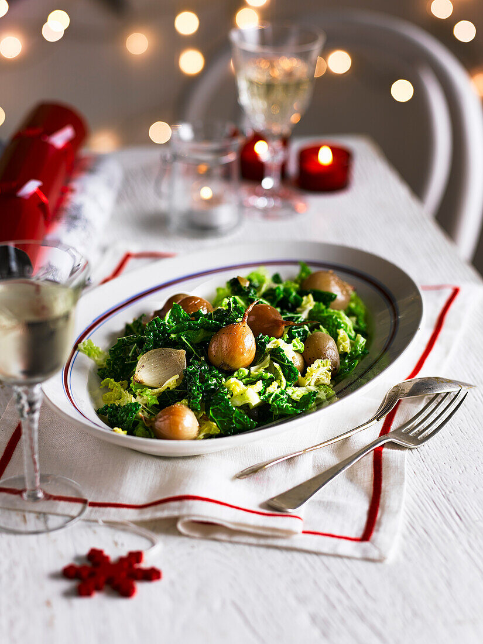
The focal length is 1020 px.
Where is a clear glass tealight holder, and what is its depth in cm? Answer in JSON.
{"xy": [202, 179], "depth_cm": 92.3}
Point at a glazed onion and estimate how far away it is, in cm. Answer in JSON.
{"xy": [233, 345], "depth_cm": 65.4}
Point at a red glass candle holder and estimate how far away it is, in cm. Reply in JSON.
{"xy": [324, 168], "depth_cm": 99.0}
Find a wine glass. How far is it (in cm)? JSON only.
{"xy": [274, 98], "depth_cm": 91.3}
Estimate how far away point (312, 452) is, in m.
0.649
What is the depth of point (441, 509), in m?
0.620
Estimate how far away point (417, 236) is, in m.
0.912
